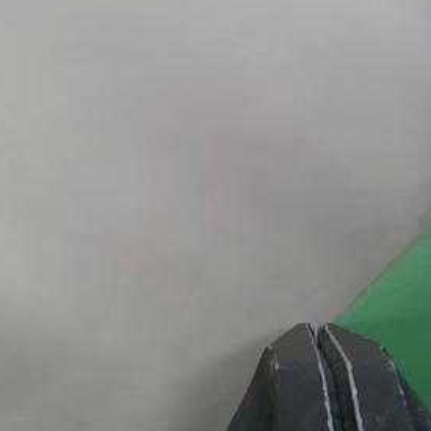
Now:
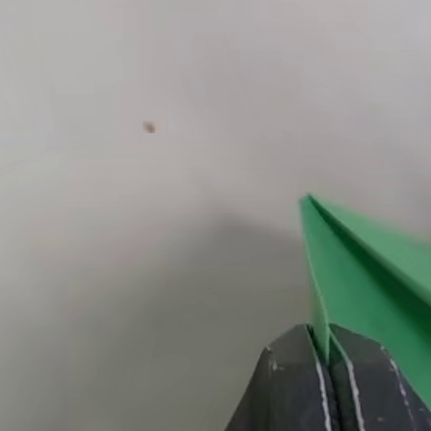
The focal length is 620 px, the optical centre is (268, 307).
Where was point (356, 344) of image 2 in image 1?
on the gripper
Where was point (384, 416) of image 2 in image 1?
on the gripper
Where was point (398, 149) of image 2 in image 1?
[159, 79]
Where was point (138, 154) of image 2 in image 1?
out of view
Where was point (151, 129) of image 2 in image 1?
out of view
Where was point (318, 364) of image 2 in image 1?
on the gripper
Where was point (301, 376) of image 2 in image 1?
on the gripper
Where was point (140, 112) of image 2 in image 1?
out of view
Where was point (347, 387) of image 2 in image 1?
on the gripper
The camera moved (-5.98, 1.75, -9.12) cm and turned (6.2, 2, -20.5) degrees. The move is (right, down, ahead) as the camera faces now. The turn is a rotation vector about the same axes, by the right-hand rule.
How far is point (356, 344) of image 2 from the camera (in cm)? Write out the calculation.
Match in image 1: it moves with the camera, so can't triangulate
Depth by eye ~ 8.1 cm
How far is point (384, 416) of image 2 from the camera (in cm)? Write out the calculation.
Match in image 1: it moves with the camera, so can't triangulate
Depth by eye ~ 6.9 cm
